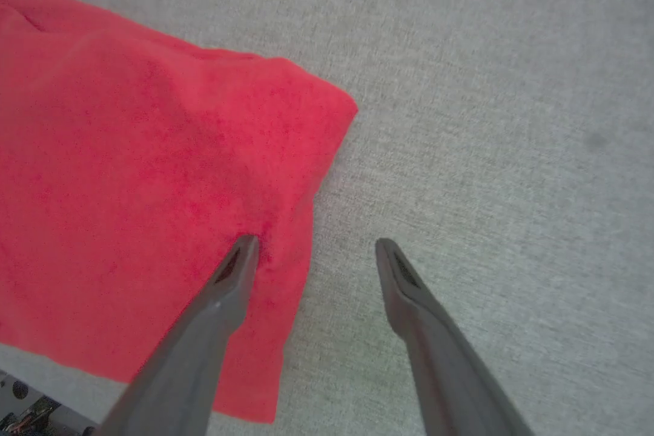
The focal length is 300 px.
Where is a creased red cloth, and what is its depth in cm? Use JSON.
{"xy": [123, 146], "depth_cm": 12.6}
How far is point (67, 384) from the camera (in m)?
0.15
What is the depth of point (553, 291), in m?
0.12
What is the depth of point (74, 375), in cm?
14.6
